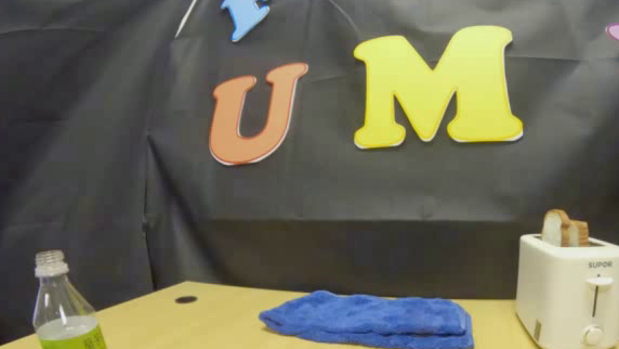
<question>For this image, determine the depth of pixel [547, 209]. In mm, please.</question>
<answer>Approximately 516 mm</answer>
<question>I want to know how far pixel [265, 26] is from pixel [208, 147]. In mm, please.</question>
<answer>Approximately 447 mm</answer>
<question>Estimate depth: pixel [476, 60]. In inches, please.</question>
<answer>Approximately 25 in</answer>
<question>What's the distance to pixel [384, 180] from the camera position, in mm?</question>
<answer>Approximately 700 mm</answer>
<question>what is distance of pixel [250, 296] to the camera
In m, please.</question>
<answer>Approximately 0.76 m</answer>
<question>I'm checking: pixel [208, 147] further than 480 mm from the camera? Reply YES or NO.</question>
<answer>YES</answer>
